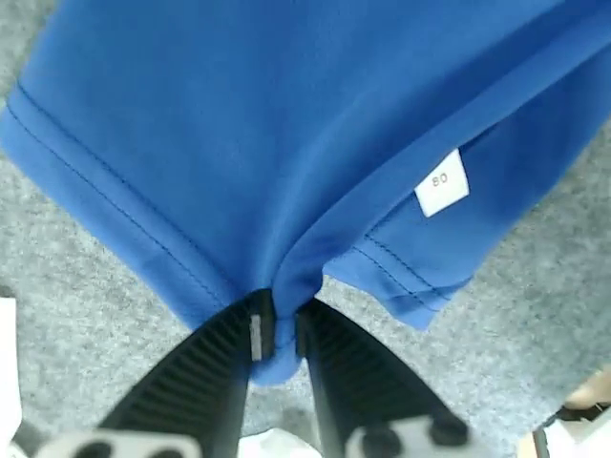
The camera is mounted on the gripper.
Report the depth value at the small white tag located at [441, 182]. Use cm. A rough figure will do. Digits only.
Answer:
15
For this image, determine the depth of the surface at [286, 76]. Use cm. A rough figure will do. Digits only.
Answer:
13
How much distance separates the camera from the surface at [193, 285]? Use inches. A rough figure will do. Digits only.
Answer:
6
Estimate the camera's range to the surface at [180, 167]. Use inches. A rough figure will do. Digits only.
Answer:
5
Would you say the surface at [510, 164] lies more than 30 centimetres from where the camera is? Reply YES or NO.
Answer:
NO.
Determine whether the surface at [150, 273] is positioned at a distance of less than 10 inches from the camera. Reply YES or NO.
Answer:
YES.
